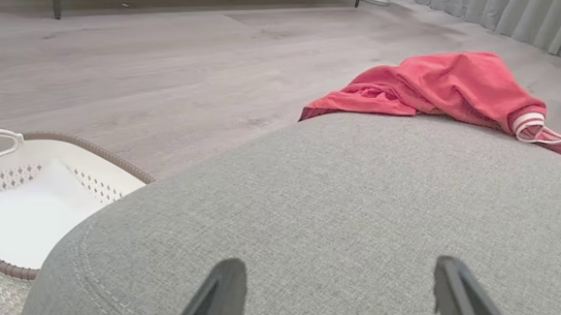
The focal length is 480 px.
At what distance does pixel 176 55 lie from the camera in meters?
1.642

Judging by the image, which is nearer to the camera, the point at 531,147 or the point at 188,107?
the point at 531,147

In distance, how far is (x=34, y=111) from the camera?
44.93 inches

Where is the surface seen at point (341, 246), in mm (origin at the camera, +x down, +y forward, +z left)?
(54, 284, -37)

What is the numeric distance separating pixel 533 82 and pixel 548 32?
128.6cm

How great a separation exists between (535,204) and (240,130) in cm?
95.7

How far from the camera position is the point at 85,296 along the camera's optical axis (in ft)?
0.868

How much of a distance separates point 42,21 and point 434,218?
1661mm

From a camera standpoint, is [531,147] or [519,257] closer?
[519,257]

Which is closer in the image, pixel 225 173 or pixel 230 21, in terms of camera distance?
pixel 225 173

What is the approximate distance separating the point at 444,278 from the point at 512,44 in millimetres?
3710

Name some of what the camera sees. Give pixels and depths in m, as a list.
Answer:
- garment (445,89): 0.521 m

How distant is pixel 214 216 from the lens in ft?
0.989

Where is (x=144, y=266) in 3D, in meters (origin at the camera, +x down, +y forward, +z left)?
(0.061, 0.269, 0.076)

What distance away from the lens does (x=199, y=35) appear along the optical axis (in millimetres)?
1876

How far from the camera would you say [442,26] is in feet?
10.555

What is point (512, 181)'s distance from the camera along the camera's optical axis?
15.36 inches

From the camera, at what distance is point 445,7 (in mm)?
3844
